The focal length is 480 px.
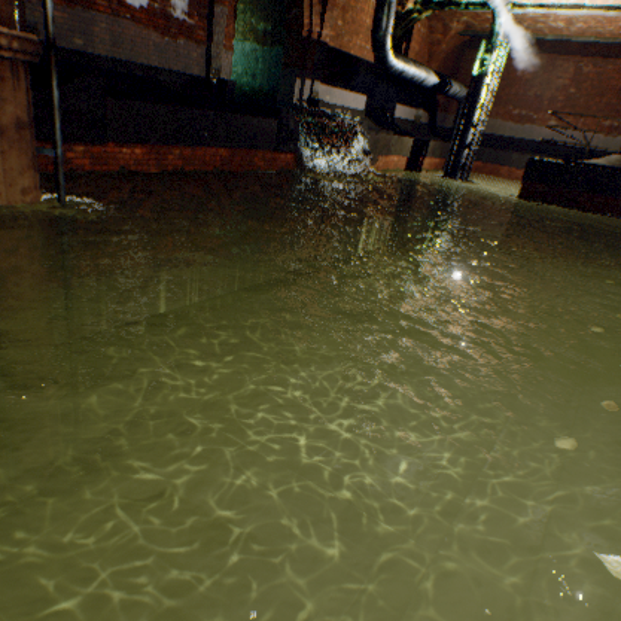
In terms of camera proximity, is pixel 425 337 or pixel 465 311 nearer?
pixel 425 337

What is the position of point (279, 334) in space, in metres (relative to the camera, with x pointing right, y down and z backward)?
(-0.87, 0.70, -12.71)

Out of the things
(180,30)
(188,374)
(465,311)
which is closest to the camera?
(188,374)

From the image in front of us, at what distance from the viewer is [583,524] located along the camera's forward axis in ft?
24.0

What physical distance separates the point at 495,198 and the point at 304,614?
2494 centimetres

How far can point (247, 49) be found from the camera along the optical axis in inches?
703

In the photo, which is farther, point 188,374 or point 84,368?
point 188,374

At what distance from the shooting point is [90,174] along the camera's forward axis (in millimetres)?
8287

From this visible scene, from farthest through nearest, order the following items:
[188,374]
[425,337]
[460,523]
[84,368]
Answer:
[425,337]
[188,374]
[84,368]
[460,523]

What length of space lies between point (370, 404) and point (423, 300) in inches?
302

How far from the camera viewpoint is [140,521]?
6.51 metres

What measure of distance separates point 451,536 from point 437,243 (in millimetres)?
15263

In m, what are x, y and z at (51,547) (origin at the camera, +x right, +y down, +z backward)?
(-3.46, 3.16, -5.78)

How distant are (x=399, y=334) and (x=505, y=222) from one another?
14.6m

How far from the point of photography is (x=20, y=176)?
5461mm

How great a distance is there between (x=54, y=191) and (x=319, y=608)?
757 cm

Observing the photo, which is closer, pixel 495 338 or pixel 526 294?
pixel 495 338

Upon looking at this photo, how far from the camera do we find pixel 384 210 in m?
20.2

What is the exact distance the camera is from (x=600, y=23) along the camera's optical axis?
65.7ft

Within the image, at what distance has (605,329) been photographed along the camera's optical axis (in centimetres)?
1606

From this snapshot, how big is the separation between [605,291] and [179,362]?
44.7ft

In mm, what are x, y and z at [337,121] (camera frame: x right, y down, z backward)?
(781, -5952, -16329)

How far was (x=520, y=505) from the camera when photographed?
7.90 m
